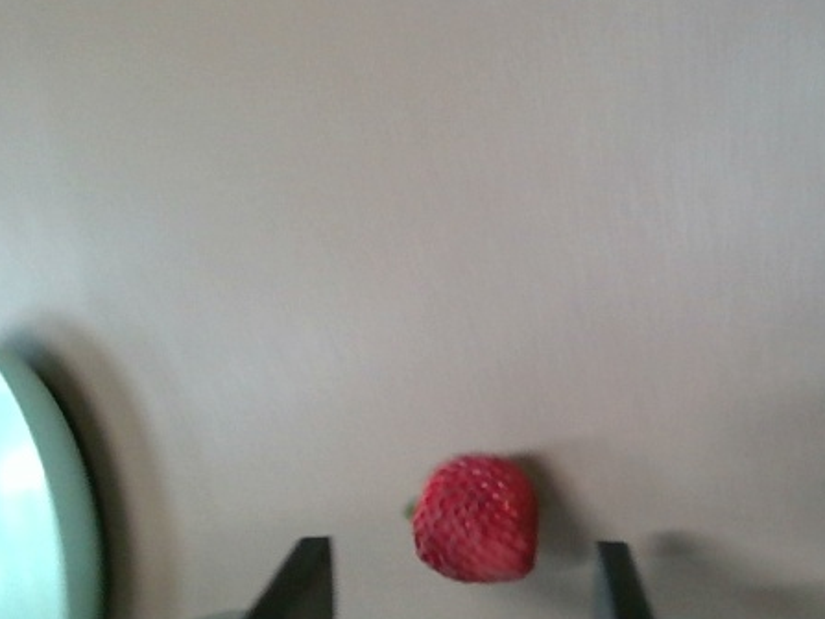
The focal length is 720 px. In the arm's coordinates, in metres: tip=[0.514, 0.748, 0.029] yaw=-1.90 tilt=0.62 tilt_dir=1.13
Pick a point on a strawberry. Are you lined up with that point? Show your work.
Strawberry: pixel (477, 520)
Going straight down, the gripper lands at: (469, 574)
Gap right in the image ~ 0.002 m
Gap up in the image ~ 0.012 m
Image right, in the arm's axes = (cos(yaw), sin(yaw)) = (cos(-1.90), sin(-1.90)) = (-0.323, -0.946)
Image up, in the arm's axes = (-sin(yaw), cos(yaw)) = (0.946, -0.323)
Move = gap right * image right + gap up * image up = 0.002 * (-0.323, -0.946) + 0.012 * (0.946, -0.323) = (0.011, -0.006) m
Target = tip + move = (0.514, 0.748) + (0.011, -0.006) = (0.525, 0.742) m
Length of the move = sqrt(0.011**2 + (-0.006)**2) = 0.013 m
Lined up (within 0.02 m)? 0.013 < 0.02, so yes
